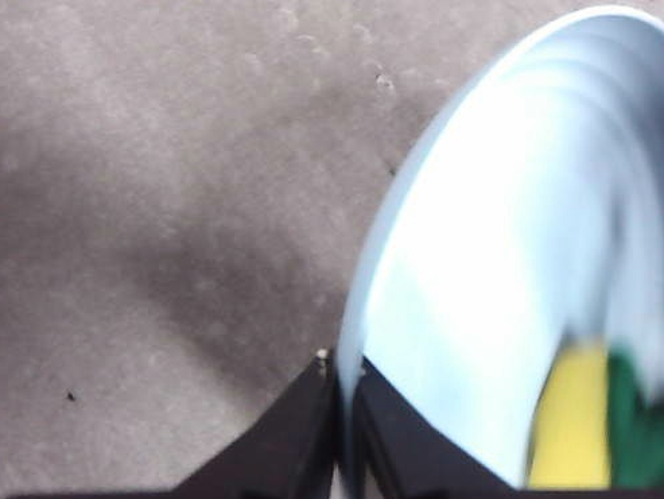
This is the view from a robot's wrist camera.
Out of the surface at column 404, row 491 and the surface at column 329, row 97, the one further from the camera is the surface at column 329, row 97.
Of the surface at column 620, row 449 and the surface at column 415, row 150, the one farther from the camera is the surface at column 620, row 449.
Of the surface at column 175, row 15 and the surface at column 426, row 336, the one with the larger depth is the surface at column 175, row 15.
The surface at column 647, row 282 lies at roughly 8.3 in from the camera.
